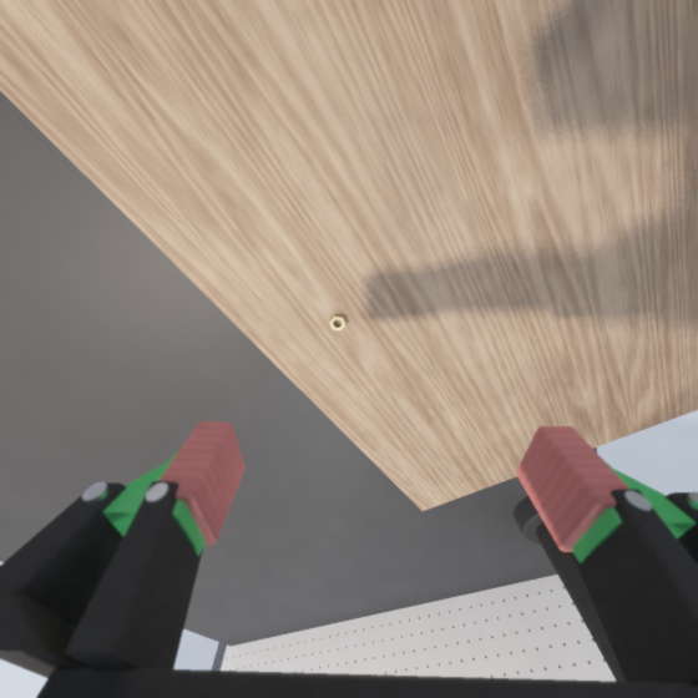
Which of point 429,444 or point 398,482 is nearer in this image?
point 429,444

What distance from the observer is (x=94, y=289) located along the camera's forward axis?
0.175m

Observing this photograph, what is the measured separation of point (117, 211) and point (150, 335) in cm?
8.1

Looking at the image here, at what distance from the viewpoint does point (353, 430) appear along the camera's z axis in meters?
0.242

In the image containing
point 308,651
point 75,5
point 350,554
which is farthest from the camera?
point 308,651

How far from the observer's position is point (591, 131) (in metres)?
0.136

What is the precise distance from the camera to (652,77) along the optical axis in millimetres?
126

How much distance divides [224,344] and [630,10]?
271mm

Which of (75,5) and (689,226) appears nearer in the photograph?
(75,5)

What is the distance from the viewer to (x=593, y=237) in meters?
0.162

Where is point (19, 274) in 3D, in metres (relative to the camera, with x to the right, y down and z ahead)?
(-0.210, -0.047, 0.169)

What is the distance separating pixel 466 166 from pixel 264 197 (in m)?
0.111

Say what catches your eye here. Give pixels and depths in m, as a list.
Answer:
- nut (334, 325): 0.185 m

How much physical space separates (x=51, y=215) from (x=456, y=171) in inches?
9.08

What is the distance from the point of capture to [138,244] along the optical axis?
0.162 m

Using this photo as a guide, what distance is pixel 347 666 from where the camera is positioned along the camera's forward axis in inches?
17.52

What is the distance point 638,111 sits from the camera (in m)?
0.133

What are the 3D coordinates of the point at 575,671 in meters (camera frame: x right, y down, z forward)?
(0.286, 0.407, 0.336)
